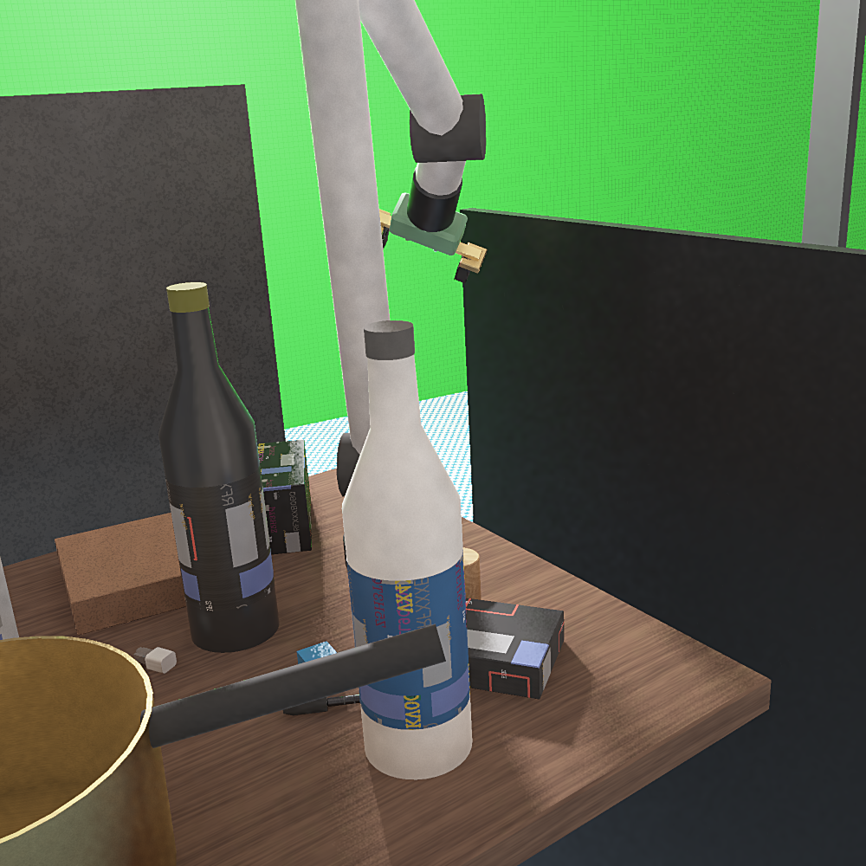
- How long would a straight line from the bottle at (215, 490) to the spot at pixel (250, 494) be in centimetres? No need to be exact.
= 3
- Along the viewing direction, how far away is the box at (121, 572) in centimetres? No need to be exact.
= 87
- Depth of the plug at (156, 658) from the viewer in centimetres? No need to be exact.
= 77
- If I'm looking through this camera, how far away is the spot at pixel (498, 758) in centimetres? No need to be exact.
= 65
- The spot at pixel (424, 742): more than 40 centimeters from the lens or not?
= yes
